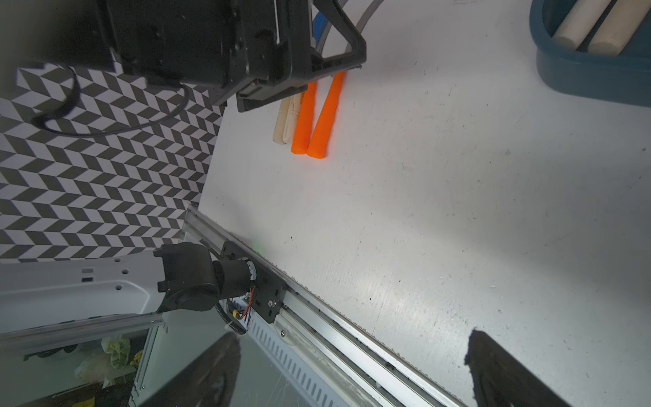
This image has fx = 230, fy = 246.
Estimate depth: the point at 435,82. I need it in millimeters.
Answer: 288
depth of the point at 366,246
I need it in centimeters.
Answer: 31.5
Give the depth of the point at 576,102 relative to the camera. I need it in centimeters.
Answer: 21.7
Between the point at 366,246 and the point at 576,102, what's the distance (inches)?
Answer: 10.0
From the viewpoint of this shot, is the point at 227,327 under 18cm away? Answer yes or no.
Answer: no
